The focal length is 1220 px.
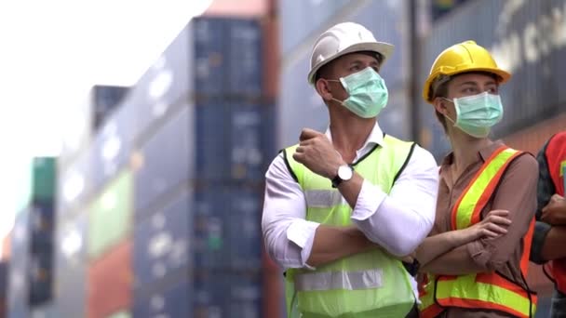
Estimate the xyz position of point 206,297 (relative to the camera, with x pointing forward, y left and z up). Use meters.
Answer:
(44.06, 2.77, -4.99)

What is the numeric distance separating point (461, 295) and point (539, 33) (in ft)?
64.5

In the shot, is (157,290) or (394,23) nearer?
(394,23)

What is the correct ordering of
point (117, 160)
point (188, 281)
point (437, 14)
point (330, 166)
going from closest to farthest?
1. point (330, 166)
2. point (437, 14)
3. point (188, 281)
4. point (117, 160)

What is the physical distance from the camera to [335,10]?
33.0 meters

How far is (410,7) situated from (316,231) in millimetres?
25347

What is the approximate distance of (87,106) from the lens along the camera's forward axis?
67688 millimetres

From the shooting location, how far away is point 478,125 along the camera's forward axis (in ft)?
14.7

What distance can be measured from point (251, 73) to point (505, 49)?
74.8 ft

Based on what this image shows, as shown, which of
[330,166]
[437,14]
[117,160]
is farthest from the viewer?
[117,160]

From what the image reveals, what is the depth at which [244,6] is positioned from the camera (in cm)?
4825

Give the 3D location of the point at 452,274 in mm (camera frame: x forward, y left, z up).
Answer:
(4277, -595, -406)

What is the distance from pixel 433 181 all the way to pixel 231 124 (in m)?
41.9

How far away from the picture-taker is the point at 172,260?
157 feet

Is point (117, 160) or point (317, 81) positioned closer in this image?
point (317, 81)

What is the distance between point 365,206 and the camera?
12.8 ft

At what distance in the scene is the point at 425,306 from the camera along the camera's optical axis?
4.33 metres

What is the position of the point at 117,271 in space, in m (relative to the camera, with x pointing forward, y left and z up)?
(57.91, 7.83, -5.36)

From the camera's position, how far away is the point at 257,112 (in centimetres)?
4681

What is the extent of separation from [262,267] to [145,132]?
1132cm

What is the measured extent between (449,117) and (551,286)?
17.1m

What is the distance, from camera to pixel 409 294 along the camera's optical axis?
404cm

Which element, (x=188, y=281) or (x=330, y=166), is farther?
(x=188, y=281)
